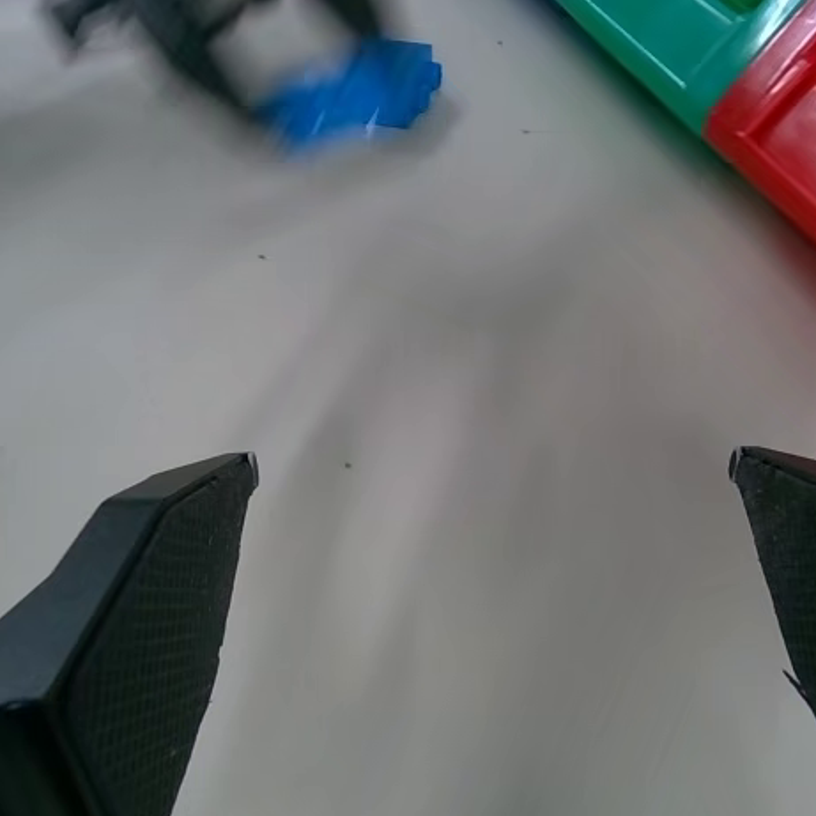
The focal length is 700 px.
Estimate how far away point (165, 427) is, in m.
0.174
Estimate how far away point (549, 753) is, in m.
0.124
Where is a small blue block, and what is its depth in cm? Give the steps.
Position in the image: (386, 85)
Opposite edges: (258, 109), (441, 74)
Apparent size = √((441 − 258)² + (109 − 74)²) = 186 px
Actual size ≈ 6.5 cm
Depth = focal length × actual size ÷ apparent size = 700 × 6.5 ÷ 186 = 24.5 cm
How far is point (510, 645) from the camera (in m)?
0.137
